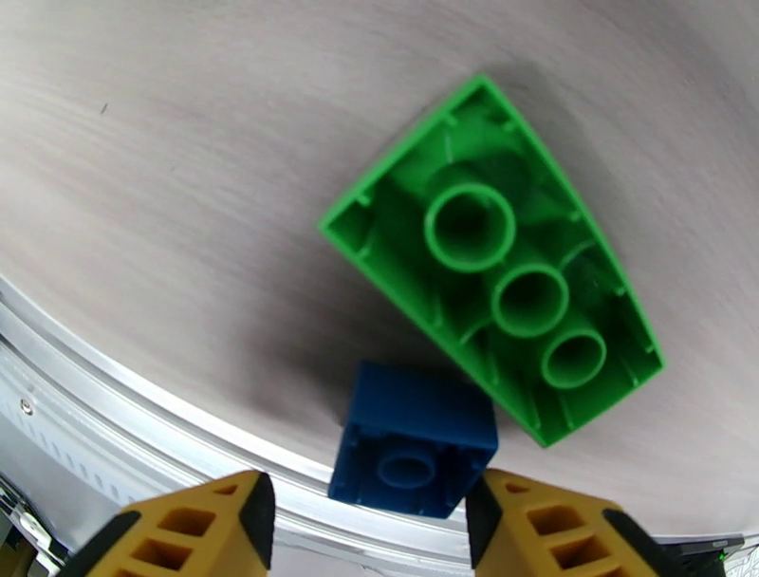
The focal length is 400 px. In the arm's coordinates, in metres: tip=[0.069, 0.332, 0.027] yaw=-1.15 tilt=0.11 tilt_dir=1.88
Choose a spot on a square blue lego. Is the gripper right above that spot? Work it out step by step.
Square blue lego: pixel (420, 436)
Going straight down, the gripper lands at: (384, 492)
Gap right in the picture ≈ 0.007 m
Gap up in the picture ≈ 0.026 m
Picture right, in the arm's axes = (cos(yaw), sin(yaw)) = (cos(-1.15), sin(-1.15)) = (0.408, -0.913)
Picture up, in the arm's axes = (-sin(yaw), cos(yaw)) = (0.913, 0.408)
Move = gap right * picture right + gap up * picture up = 0.007 * (0.408, -0.913) + 0.026 * (0.913, 0.408) = (0.027, 0.004) m
New position = tip + move = (0.069, 0.332) + (0.027, 0.004) = (0.096, 0.336) m
Length of the move = sqrt(0.027^2 + 0.004^2) = 0.027 m
Lined up (within 0.02 m)? 0.027 >= 0.02, so no
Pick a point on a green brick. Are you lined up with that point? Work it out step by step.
Green brick: pixel (468, 225)
Going straight down, the gripper lands at: (384, 492)
Gap right in the picture ≈ 0.013 m
Gap up in the picture ≈ 0.065 m
Picture right, in the arm's axes = (cos(yaw), sin(yaw)) = (cos(-1.15), sin(-1.15)) = (0.408, -0.913)
Picture up, in the arm's axes = (-sin(yaw), cos(yaw)) = (0.913, 0.408)
Move = gap right * picture right + gap up * picture up = 0.013 * (0.408, -0.913) + 0.065 * (0.913, 0.408) = (0.065, 0.015) m
New position = tip + move = (0.069, 0.332) + (0.065, 0.015) = (0.134, 0.347) m
Length of the move = sqrt(0.065^2 + 0.015^2) = 0.067 m
Lined up (within 0.02 m)? 0.067 >= 0.02, so no
